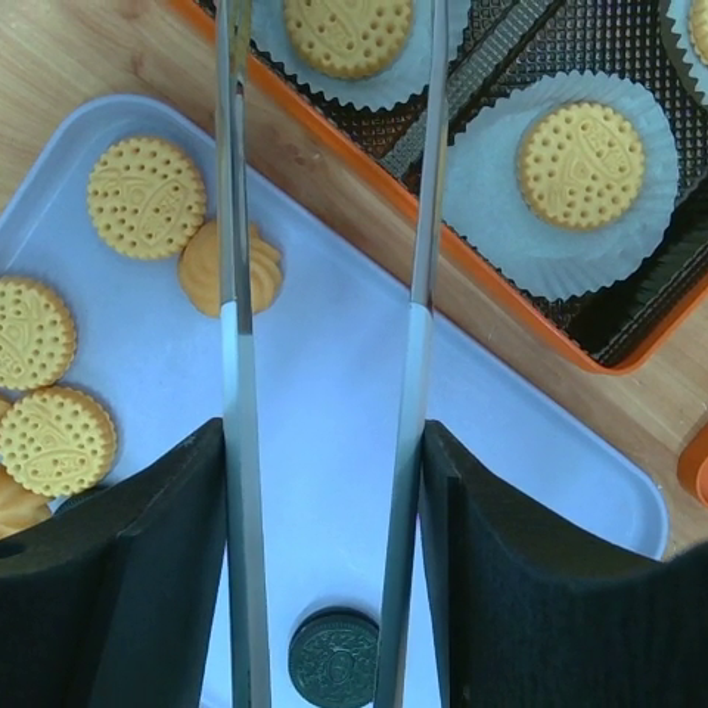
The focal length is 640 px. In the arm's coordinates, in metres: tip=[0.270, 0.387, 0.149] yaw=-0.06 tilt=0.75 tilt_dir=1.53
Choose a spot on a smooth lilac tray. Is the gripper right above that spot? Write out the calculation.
Smooth lilac tray: at (328, 331)
Spot straight below the gripper: (341, 363)
Gap right in the image ≈ -0.006 m
Gap up in the image ≈ 0.014 m
Image right, in the arm's axes = (cos(yaw), sin(yaw)) = (cos(-0.06), sin(-0.06)) = (0.998, -0.060)
Image up, in the arm's axes = (-sin(yaw), cos(yaw)) = (0.060, 0.998)
Move = gap right · image right + gap up · image up = -0.006 · (0.998, -0.060) + 0.014 · (0.060, 0.998) = (-0.005, 0.014) m
New position = tip + move = (0.270, 0.387) + (-0.005, 0.014) = (0.265, 0.401) m
Length of the move = √((-0.005)² + 0.014²) = 0.015 m
Lined up (within 0.02 m)? 0.015 < 0.02, so yes
